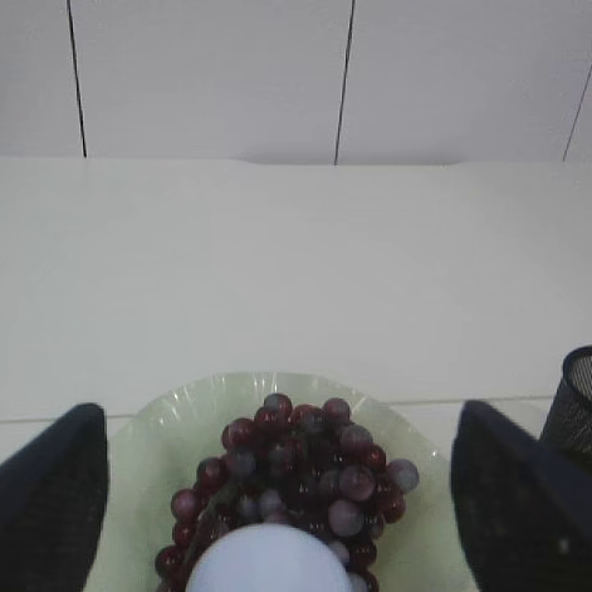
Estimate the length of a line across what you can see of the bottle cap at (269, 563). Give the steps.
True size ≈ 3.5 cm
Opposite edges: (196, 563), (341, 563)
Size in the image = 341 - 196 = 145 px
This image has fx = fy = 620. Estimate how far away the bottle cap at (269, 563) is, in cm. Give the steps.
Depth = focal length * true size / size in the image = 620 * 3.5 / 145 = 15.0 cm
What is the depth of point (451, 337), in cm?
58.9
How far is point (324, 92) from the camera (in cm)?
95.1
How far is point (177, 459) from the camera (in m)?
0.407
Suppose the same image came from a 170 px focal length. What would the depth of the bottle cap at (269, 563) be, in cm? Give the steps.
Depth = focal length * true size / size in the image = 170 * 3.5 / 145 = 4.1 cm
